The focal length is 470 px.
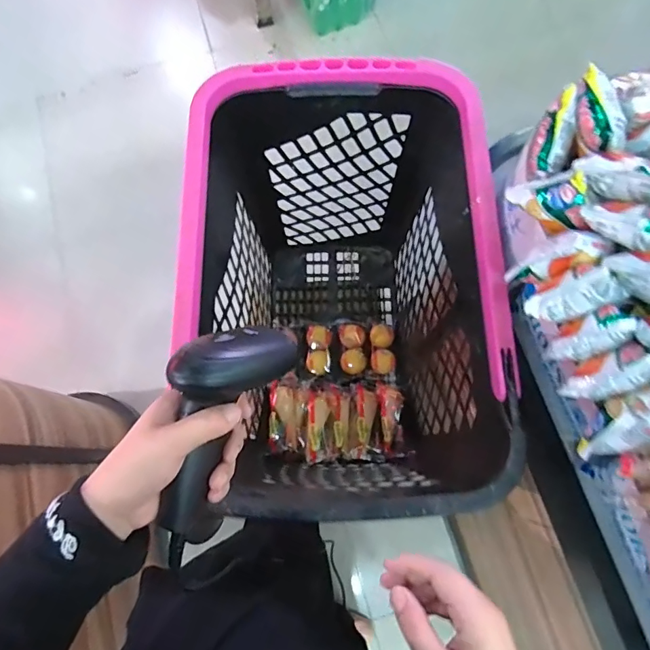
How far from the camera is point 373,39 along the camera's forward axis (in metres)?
1.621

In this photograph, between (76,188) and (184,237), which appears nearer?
(184,237)

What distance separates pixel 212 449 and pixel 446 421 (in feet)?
1.421

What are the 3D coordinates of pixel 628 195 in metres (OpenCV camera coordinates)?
(0.270, -0.115, 0.413)

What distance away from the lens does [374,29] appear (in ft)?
5.320

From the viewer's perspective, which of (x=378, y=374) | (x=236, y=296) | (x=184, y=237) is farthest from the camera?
(x=378, y=374)

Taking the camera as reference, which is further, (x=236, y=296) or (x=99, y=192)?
(x=99, y=192)

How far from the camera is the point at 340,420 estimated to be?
0.877 m

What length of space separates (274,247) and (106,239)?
2.844 ft

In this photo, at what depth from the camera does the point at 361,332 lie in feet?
3.164

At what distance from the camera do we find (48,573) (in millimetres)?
272

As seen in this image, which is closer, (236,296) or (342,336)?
(236,296)

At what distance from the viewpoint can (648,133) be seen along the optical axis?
0.450 meters

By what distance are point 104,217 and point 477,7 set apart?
4.739ft

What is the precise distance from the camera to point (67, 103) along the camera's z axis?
5.045 feet

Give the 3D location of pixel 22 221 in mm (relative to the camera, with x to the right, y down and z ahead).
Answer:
(-955, -326, 1466)

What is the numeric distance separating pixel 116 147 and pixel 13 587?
157.7cm

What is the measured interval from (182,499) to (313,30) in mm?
1747

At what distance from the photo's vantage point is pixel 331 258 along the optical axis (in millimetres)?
1031

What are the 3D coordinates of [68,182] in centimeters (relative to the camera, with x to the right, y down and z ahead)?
(-82.8, -46.2, 150.3)

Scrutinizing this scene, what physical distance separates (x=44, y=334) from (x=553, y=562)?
147.0 centimetres

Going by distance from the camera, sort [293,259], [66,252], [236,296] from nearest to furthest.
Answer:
1. [236,296]
2. [293,259]
3. [66,252]

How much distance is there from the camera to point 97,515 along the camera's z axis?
0.283 metres
